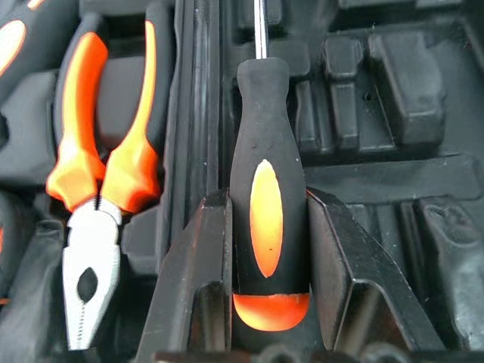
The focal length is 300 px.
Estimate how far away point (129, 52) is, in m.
0.149
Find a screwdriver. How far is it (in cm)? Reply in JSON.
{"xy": [265, 190], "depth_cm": 7.7}
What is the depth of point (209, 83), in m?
0.118
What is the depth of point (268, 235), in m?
0.076
